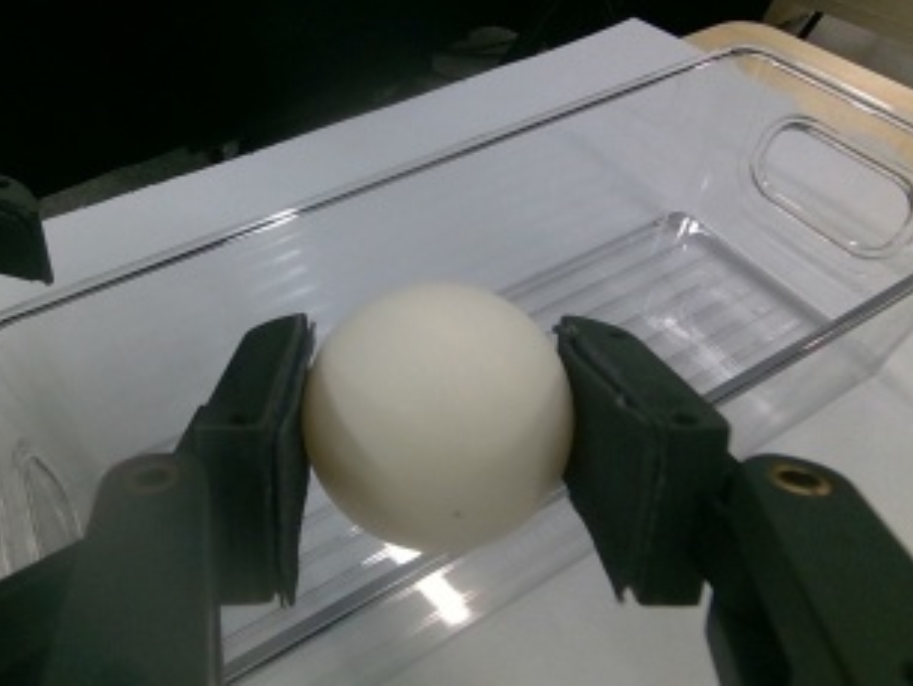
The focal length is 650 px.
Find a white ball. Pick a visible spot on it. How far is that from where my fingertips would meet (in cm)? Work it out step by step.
Where the fingertips would meet: pixel (426, 365), depth ≈ 11.2 cm
White ball: pixel (460, 493), depth ≈ 8.1 cm
Forward = object depth - fingertip depth = 8.1 - 11.2 = -3.1 cm
Right of the fingertips ≈ 0.2 cm
Down from the fingertips ≈ 1.4 cm
Straight-line distance = √(forward² + right² + down²) = √((-3.1)² + 0.2² + 1.4²) = 3.4 cm
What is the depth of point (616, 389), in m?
0.079
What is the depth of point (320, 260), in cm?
19.1
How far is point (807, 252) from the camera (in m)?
0.229
